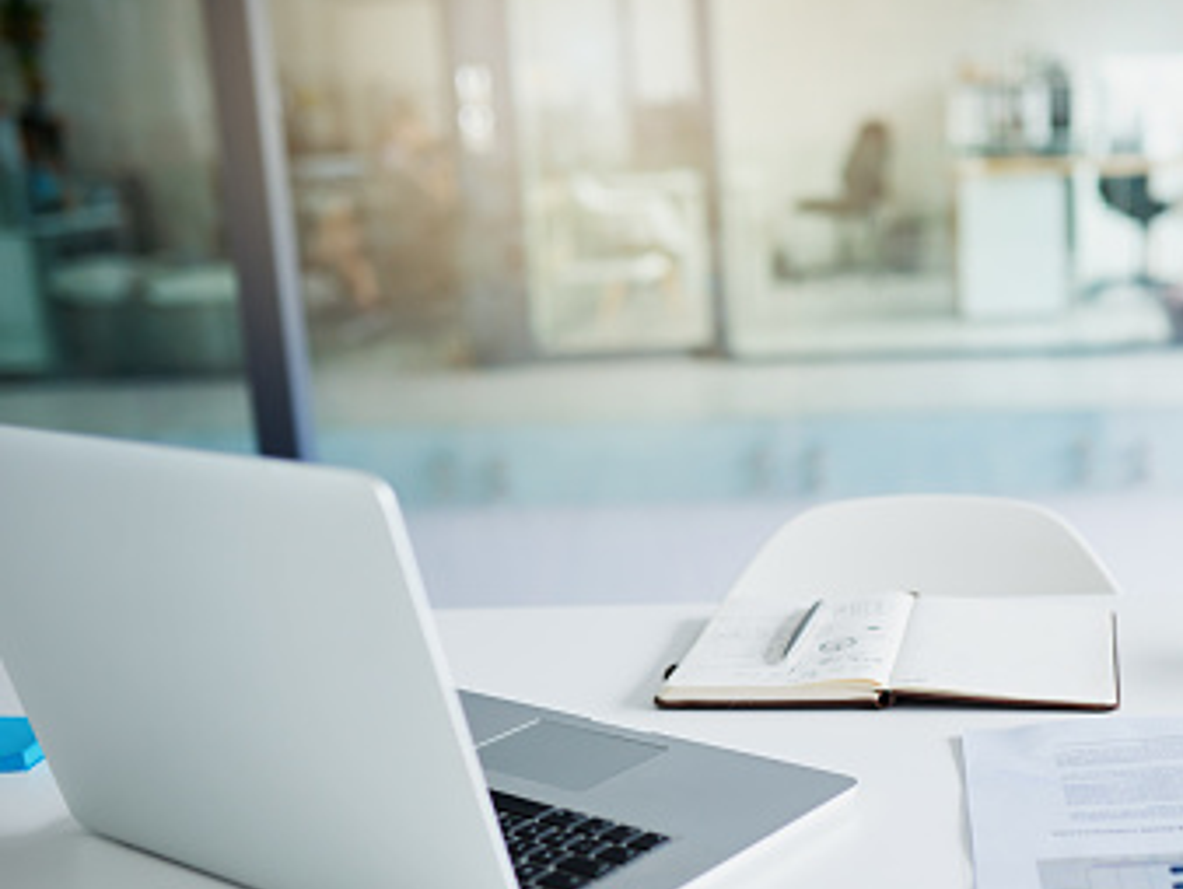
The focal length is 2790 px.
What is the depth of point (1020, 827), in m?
1.476
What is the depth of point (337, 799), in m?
1.338
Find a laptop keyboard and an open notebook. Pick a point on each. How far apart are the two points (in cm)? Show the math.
Laptop keyboard: at (565, 848), depth ≈ 145.3 cm
Open notebook: at (901, 652), depth ≈ 176.9 cm
Gap in the image plane ≈ 19.8 cm
Depth gap = 176.9 - 145.3 = 31.6 cm
Total distance = √(gap in the image plane² + depth gap²) = √(19.8² + 31.6²) = 37.3 cm
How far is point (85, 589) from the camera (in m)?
1.390
